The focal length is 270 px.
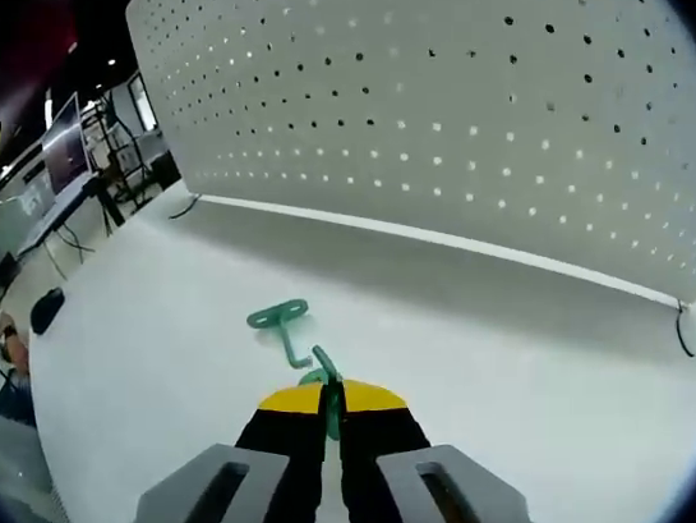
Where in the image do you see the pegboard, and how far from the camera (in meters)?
(457, 105), 0.142 meters

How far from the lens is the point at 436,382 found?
14.1 cm

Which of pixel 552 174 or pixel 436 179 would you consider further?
pixel 436 179

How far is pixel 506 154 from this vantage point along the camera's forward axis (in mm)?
148

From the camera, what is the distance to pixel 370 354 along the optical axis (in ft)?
0.532

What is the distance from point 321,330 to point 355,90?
0.568ft

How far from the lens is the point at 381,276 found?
209 millimetres

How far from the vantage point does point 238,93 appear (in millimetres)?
211

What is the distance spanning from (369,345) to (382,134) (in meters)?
0.149

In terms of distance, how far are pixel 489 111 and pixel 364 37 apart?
0.095m

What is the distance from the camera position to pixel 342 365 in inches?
6.30

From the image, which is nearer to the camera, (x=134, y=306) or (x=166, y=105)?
(x=134, y=306)

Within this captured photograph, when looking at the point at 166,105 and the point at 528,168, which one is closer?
the point at 528,168

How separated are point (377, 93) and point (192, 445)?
26.9 centimetres

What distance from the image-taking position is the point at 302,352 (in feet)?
0.559

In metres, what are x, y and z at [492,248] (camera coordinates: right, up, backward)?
(0.124, 0.010, -0.208)

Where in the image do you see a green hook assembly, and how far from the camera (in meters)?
[280,315], 0.180 meters

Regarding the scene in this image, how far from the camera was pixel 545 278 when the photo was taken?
0.577 feet

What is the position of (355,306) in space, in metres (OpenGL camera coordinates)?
(0.006, -0.032, -0.192)
